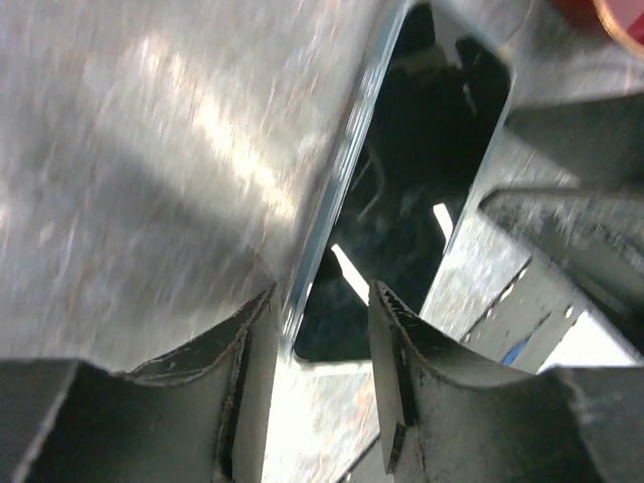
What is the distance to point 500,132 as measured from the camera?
196 millimetres

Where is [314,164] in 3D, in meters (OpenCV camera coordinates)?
(-0.005, -0.028, 0.143)

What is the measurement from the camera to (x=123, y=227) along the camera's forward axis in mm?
115

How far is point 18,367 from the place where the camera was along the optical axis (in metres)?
0.04

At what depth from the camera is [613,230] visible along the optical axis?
0.410 feet

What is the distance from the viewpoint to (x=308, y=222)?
0.15m

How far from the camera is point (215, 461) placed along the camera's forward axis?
0.07 metres

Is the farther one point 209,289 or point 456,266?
point 456,266

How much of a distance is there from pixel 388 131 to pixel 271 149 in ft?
0.15

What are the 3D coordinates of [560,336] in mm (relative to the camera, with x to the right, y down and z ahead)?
(191, 77, 320)

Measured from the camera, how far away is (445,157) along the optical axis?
16.5 centimetres

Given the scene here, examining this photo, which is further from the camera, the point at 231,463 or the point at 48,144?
the point at 48,144

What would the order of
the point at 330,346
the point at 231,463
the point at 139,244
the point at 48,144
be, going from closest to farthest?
the point at 231,463 → the point at 48,144 → the point at 139,244 → the point at 330,346

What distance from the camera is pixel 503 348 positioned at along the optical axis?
27.4 cm

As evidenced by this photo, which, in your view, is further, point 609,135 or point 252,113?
point 609,135

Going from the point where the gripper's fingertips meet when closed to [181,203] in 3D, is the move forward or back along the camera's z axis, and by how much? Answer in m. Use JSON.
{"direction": "back", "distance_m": 0.028}

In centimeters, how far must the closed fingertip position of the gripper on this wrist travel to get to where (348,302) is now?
1.9

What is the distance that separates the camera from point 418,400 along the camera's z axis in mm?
71

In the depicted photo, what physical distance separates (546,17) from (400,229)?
0.13 m

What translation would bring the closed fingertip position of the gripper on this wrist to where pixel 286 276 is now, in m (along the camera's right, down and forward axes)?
(-0.014, -0.006, 0.003)

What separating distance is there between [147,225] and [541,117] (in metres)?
0.17

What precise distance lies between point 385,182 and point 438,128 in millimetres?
32

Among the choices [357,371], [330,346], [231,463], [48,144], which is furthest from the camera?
[357,371]

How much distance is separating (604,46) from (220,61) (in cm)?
22.4

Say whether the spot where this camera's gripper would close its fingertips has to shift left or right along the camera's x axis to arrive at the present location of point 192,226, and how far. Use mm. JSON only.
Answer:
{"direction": "left", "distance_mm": 42}

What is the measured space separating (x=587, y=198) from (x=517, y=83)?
0.309 feet

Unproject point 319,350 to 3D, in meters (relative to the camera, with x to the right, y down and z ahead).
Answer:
(-0.004, 0.045, 0.166)
